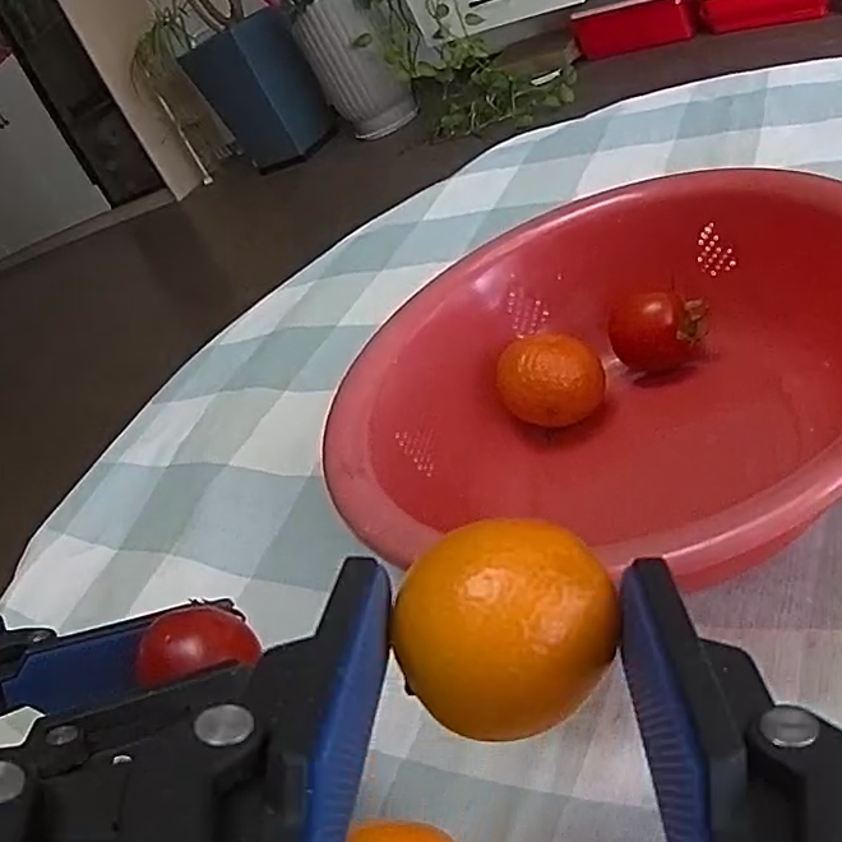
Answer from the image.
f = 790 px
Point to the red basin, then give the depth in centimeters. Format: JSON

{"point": [754, 530], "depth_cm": 15.4}

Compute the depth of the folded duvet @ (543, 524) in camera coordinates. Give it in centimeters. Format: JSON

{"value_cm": null}

